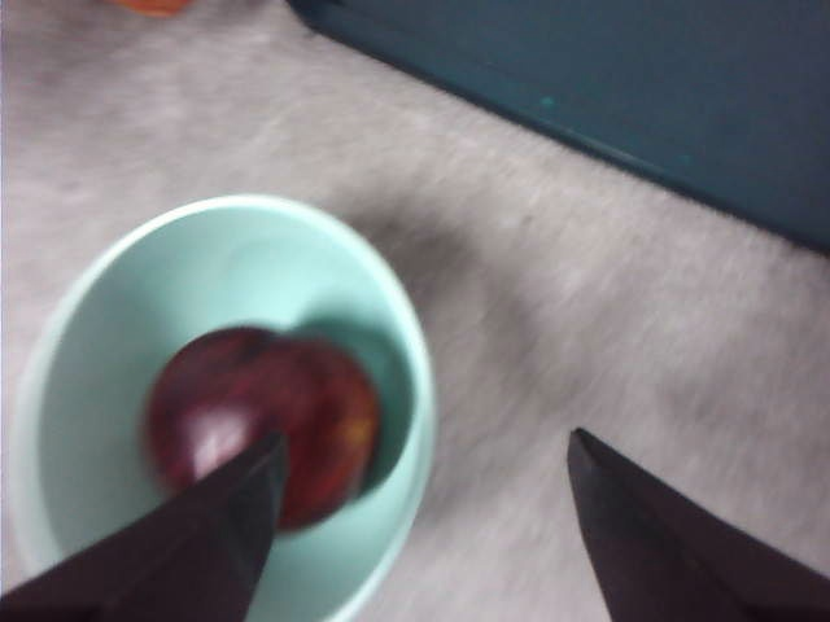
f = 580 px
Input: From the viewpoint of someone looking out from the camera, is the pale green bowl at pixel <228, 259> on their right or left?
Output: left
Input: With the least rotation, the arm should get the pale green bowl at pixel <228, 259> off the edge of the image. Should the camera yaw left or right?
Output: right
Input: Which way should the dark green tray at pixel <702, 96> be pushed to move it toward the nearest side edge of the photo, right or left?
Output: right
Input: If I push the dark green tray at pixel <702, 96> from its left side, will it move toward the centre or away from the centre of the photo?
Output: away from the centre
